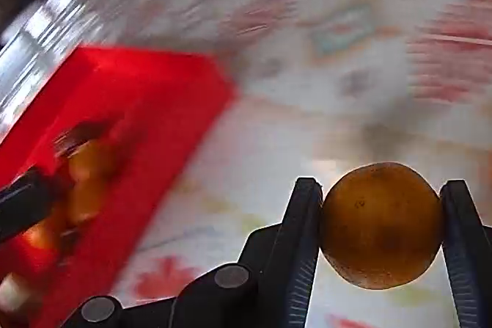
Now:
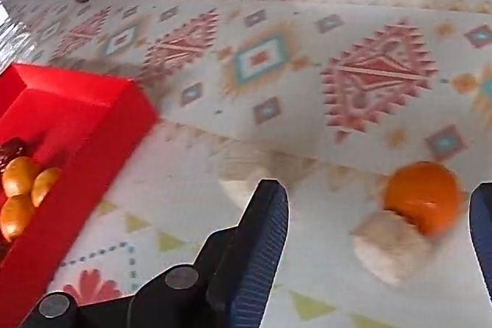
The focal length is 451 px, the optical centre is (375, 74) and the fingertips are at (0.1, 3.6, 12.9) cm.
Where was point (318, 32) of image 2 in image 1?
[404, 0]
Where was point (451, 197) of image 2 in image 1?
out of view
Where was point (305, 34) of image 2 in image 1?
[390, 3]
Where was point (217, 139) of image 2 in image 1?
[302, 115]
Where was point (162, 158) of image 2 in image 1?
[243, 136]
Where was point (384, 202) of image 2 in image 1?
out of view
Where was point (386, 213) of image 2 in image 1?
out of view
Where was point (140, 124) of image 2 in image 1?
[218, 101]
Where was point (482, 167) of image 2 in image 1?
out of view
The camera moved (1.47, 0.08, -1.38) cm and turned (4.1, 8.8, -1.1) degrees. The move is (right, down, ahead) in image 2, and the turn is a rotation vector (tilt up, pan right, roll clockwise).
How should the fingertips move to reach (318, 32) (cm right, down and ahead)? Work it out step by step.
Match in image 1: (404, 0)
Lens distortion: small
Without the rotation = (404, 0) rotated by (-4.1, -8.8, 1.1) degrees = (336, 33)
Shift in x = 336 - 318 = 18 px
Pixels from centre = 336 - 375 = -39 px
Depth = (focal length * move right - pixels from centre * move ahead) / shift = (451 * 1.47 - (-39) * (-1.38)) / 18 = (662.97 - 53.82) / 18 = 609.15 / 18 = 33.8 cm
Right of the camera = (x - centre x) * depth / focal length = (318 - 375) * 33.8 / 451 = -4.3 cm
Down from the camera = (y - centre y) * depth / focal length = (32 - 74) * 33.8 / 451 = -3.1 cm
From the fingertips = (right, down, depth) - fingertips = (-4.3, -3.1, 33.8) - (0.1, 3.6, 12.9) = (-4.4, -6.7, 20.9) cm
Between the fingers? no
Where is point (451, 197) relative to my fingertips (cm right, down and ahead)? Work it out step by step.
Match in image 1: out of view, so can't triangulate
Depth ≈ 17.7 cm
Right of the camera ≈ 3.1 cm
Down from the camera ≈ 5.0 cm
From the fingertips = (right, down, depth) - fingertips = (3.1, 5.0, 17.7) - (0.1, 3.6, 12.9) = (3.0, 1.4, 4.8) cm
Between the fingers? no
